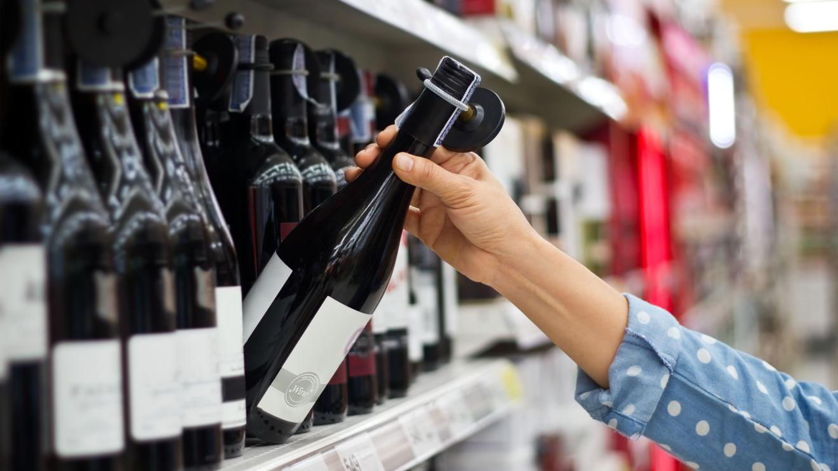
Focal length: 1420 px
Input: Please report the distance between the lens and the wine bottle near [212, 235].
Options: 45.0 centimeters | 197.5 centimeters | 21.5 centimeters | 94.3 centimeters
Output: 94.3 centimeters
Input: What distance separates the white bottle label near [230, 350] from the camera?
Options: 95.4 centimeters | 22.8 centimeters | 11.1 centimeters | 46.6 centimeters
Output: 95.4 centimeters
Input: How far away does the point at [68, 257] sit from the point where this was shot?
Options: 80.9 centimeters | 120.3 centimeters
Output: 80.9 centimeters
Input: What is the distance between the camera and the point at [499, 273]?
Options: 124.5 centimeters | 584.1 centimeters | 348.9 centimeters | 208.5 centimeters
Output: 124.5 centimeters
